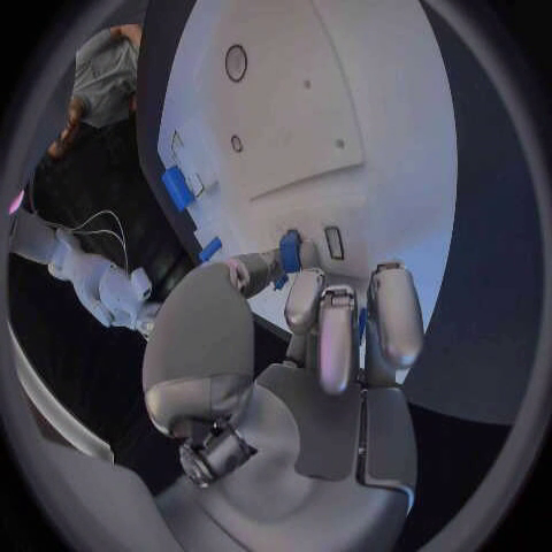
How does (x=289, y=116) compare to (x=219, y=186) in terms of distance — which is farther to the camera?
(x=219, y=186)

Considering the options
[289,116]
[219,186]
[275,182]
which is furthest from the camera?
[219,186]

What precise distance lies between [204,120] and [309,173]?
11.8 cm

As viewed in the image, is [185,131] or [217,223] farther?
[217,223]

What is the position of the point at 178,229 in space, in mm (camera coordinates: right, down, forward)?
(-336, -129, 464)

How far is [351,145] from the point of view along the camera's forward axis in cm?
6.6

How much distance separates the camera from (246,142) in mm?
102

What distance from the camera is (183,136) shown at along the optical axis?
0.412ft

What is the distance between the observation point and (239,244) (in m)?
0.216

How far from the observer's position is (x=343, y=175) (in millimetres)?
84

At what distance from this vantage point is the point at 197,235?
1.011 feet

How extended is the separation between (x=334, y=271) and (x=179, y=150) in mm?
200

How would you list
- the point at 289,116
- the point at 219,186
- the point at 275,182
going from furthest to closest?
the point at 219,186 > the point at 275,182 > the point at 289,116

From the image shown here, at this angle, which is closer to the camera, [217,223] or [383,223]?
[383,223]

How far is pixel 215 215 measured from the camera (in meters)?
0.217

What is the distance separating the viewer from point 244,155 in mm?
112

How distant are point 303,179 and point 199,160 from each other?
12.2 cm

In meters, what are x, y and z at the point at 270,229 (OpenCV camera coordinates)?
(-0.007, -0.038, 0.153)

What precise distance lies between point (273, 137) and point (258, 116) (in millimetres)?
16

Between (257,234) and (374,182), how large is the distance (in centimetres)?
12.7

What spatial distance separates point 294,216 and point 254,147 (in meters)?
0.053

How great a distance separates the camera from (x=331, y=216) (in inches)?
3.96

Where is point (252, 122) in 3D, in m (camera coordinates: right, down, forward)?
(-0.018, -0.087, 0.089)
